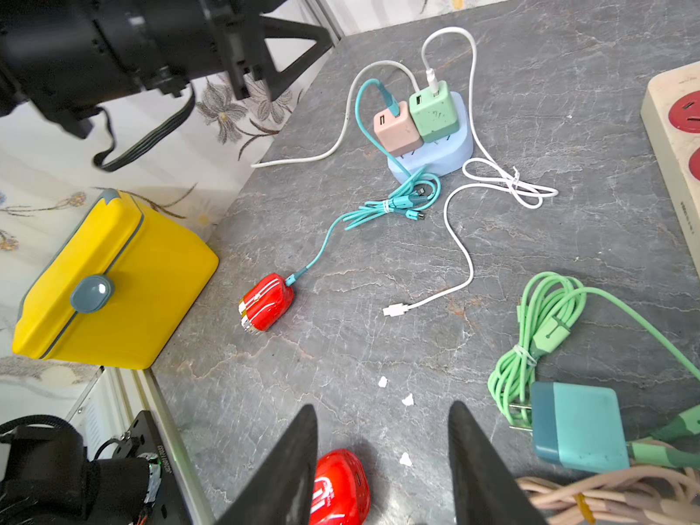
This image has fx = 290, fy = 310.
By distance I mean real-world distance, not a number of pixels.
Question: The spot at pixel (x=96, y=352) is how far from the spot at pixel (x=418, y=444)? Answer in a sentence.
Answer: Measured in 3D, the distance from the spot at pixel (x=418, y=444) to the spot at pixel (x=96, y=352) is 47.1 cm.

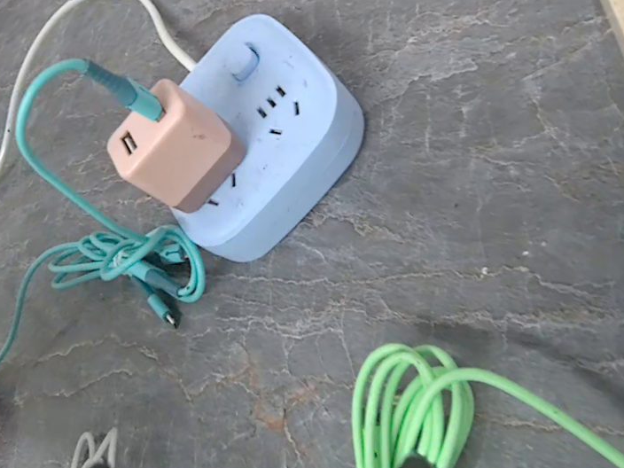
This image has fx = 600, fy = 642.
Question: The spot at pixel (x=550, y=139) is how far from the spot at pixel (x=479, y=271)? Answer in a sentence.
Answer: Measured in 3D, the distance from the spot at pixel (x=479, y=271) to the spot at pixel (x=550, y=139) is 5.4 cm.

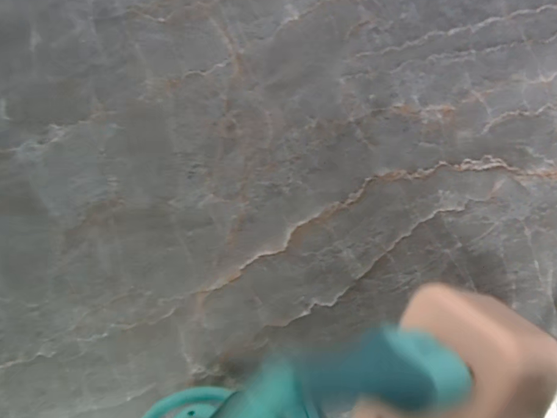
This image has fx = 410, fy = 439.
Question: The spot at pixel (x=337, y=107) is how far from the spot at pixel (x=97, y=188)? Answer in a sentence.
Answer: Measured in 3D, the distance from the spot at pixel (x=97, y=188) to the spot at pixel (x=337, y=107) is 7.5 cm.

